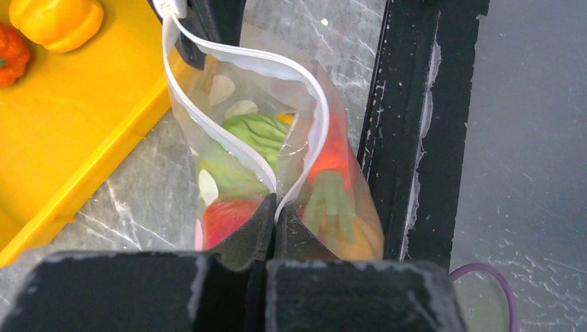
Operator: Now find how far the surface at (105, 151) is from the surface at (477, 16). Reply in plain English.
Robot: Measured in 3D, the distance from the surface at (477, 16) to the surface at (105, 151) is 468 millimetres.
Operator: Determine whether the surface at (224, 68) is positioned farther from the camera than the surface at (124, 203). (Y/N)
Robot: N
Operator: Looking at this photo, what's the depth of the surface at (477, 16)? Reply in plain English.
Robot: The surface at (477, 16) is at a depth of 377 millimetres.
Operator: Pick the farther one: the surface at (64, 246) or the surface at (105, 151). Reply in plain English.
Robot: As for the surface at (64, 246) and the surface at (105, 151), the farther away is the surface at (64, 246).
Operator: I want to know how far the surface at (381, 95) is from the camera. Reply in plain English.
Robot: The surface at (381, 95) sits 366 millimetres from the camera.
